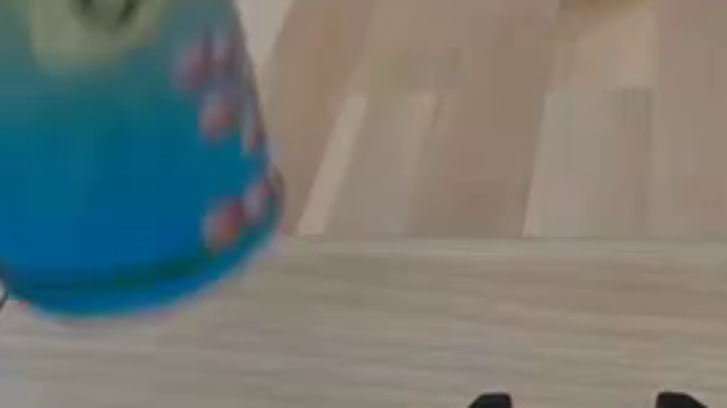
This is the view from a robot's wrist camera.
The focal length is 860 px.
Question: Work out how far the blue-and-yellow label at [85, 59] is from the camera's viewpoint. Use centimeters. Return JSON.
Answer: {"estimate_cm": 16.2}

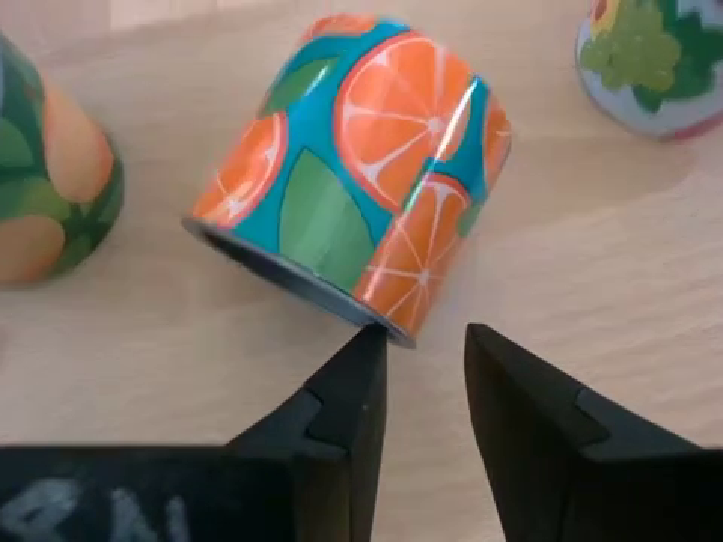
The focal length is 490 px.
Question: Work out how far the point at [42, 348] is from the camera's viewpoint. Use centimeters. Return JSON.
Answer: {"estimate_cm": 15.1}

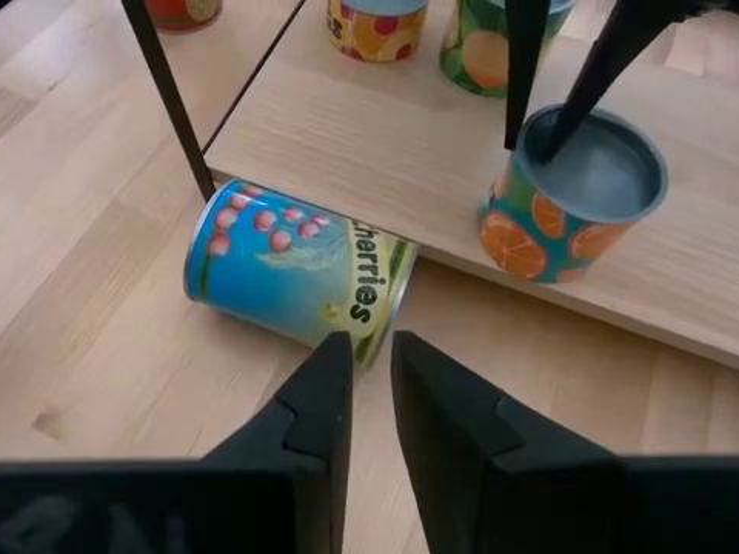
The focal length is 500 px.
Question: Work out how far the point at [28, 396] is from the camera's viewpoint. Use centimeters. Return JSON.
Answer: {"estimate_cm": 24.0}

